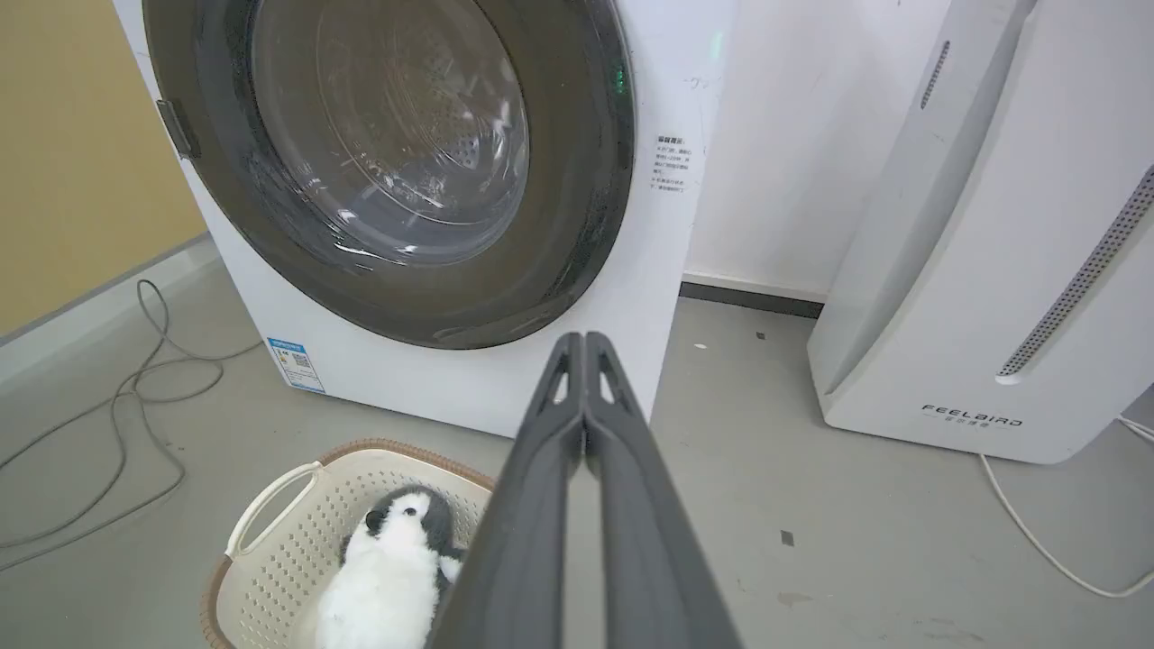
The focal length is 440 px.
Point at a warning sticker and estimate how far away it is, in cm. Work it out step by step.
Location: (674, 154)
Edge pixels: (667, 192), (676, 137)
Span in the image = √((676 - 667)² + (192 - 137)²) = 56 px
Real span ≈ 4.5 cm
Depth = focal length · real span / span in the image = 440 · 4.5 / 56 = 35.4 cm
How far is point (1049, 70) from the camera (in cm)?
39.4
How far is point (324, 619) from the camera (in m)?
0.406
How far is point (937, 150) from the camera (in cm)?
51.8
